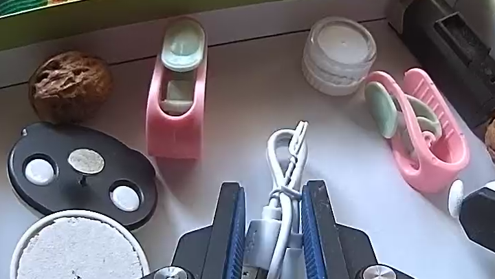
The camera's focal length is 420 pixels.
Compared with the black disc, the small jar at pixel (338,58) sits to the right in the photo.
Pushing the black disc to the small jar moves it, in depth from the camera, farther
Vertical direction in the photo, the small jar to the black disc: down.
